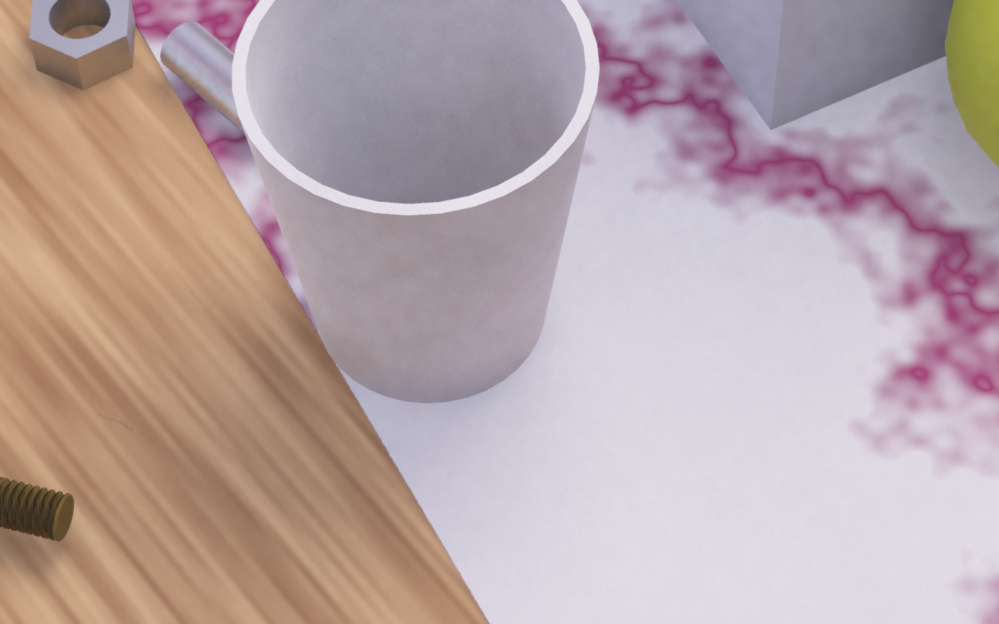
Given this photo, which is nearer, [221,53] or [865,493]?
[865,493]

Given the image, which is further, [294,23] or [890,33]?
[890,33]

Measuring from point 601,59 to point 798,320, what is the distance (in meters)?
0.10

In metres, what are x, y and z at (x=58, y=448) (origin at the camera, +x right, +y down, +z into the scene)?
(-0.107, 0.033, 0.698)

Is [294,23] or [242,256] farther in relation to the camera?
[242,256]

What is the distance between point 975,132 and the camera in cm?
71.1

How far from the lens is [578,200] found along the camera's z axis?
0.74 m

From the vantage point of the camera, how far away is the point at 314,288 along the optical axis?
26.47 inches

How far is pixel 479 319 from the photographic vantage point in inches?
26.30

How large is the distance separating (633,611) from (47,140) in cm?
20.6

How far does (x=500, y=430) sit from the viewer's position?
697 mm

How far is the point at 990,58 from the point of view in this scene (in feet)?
2.27

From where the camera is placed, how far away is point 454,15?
2.226 ft

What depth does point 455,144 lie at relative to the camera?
0.71m

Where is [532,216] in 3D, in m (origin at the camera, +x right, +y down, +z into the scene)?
(0.007, -0.021, 0.639)

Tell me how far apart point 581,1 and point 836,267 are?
0.11 meters

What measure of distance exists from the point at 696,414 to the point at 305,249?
11.0cm
